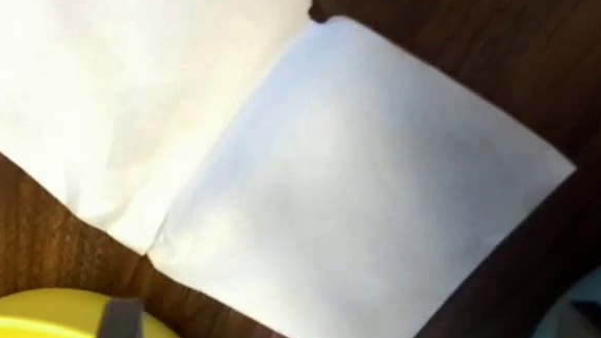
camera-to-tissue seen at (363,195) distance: 285 mm
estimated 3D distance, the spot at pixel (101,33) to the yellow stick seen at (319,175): not in this picture
